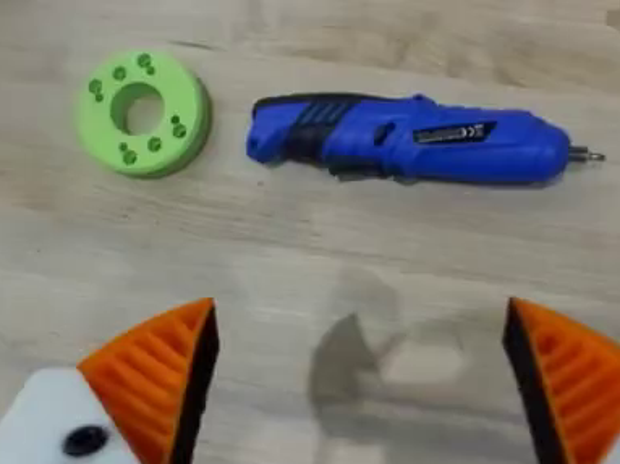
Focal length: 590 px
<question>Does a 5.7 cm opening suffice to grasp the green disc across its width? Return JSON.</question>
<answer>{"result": false}</answer>
